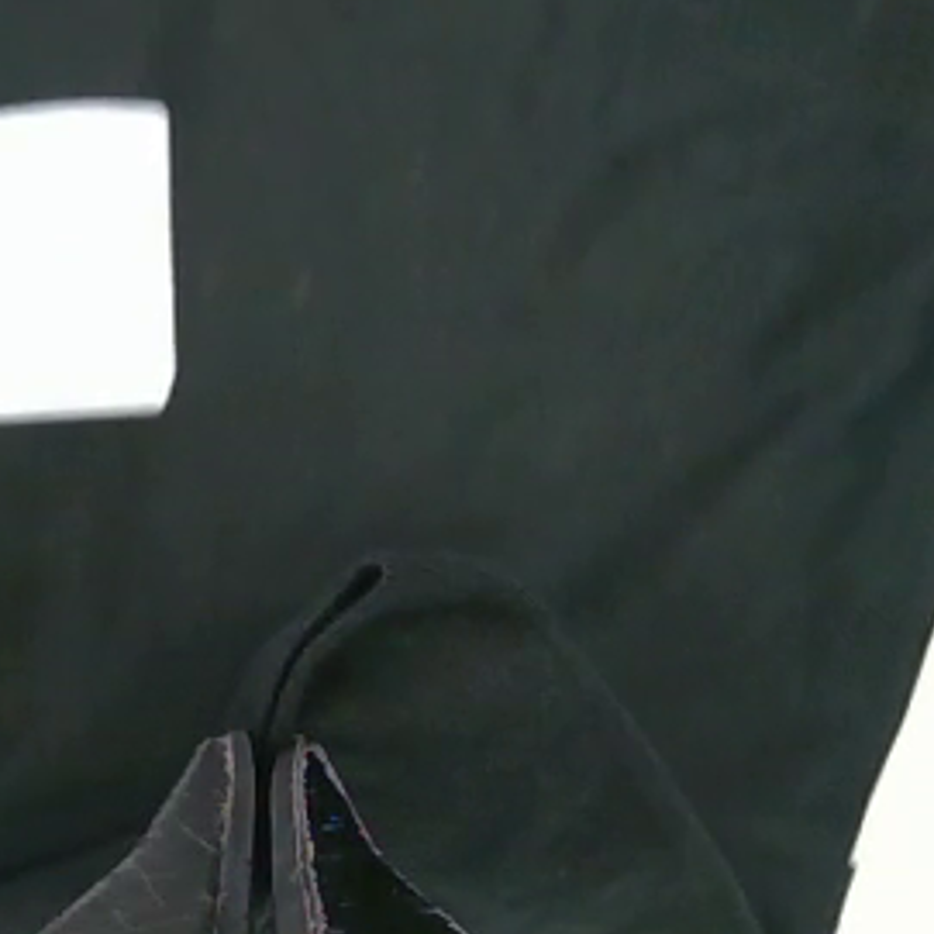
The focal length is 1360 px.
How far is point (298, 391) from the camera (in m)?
0.244
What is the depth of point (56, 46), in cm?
23.6
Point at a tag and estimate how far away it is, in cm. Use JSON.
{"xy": [36, 260], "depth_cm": 24.0}
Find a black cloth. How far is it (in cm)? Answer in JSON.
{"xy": [594, 284], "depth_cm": 24.1}
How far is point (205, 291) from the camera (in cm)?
24.2
